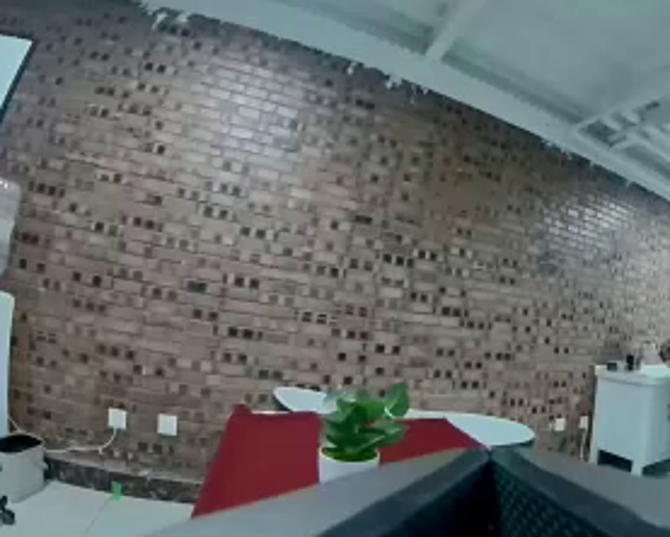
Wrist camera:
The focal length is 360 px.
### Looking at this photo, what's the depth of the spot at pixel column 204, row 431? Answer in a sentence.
Seen from the camera, the spot at pixel column 204, row 431 lies at a depth of 192.4 centimetres.

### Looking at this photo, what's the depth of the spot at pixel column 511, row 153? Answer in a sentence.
Seen from the camera, the spot at pixel column 511, row 153 lies at a depth of 237.3 centimetres.

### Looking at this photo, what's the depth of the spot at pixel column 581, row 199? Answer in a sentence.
Seen from the camera, the spot at pixel column 581, row 199 lies at a depth of 245.5 centimetres.

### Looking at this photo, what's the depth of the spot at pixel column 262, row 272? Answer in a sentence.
Seen from the camera, the spot at pixel column 262, row 272 lies at a depth of 204.0 centimetres.

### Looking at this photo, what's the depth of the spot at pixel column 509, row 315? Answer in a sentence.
Seen from the camera, the spot at pixel column 509, row 315 lies at a depth of 224.1 centimetres.

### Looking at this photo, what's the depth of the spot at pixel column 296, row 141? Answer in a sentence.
Seen from the camera, the spot at pixel column 296, row 141 lies at a depth of 213.3 centimetres.

